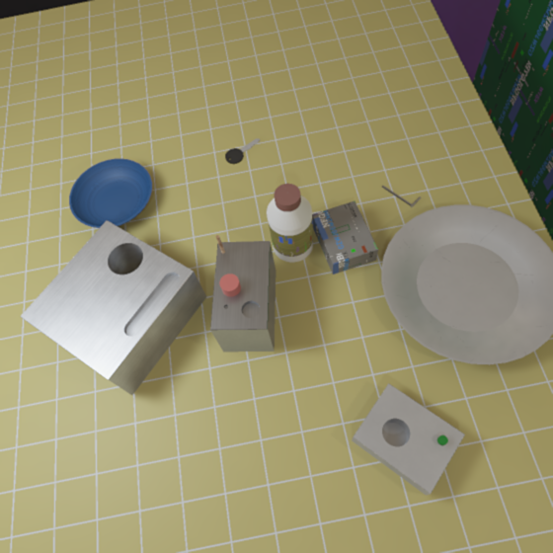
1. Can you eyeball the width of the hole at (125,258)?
Approximately 0.043 m
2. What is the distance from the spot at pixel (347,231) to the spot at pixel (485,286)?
Approximately 0.179 m
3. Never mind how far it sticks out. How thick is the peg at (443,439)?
Approximately 0.010 m
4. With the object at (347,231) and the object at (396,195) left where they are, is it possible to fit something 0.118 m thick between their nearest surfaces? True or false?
False
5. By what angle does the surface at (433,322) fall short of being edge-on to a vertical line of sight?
Approximately 70°
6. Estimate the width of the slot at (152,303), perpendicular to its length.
Approximately 0.019 m
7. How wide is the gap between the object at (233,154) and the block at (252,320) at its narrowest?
Approximately 0.175 m
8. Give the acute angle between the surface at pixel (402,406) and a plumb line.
Approximately 90°
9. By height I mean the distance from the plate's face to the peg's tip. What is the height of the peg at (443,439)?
Approximately 0.006 m
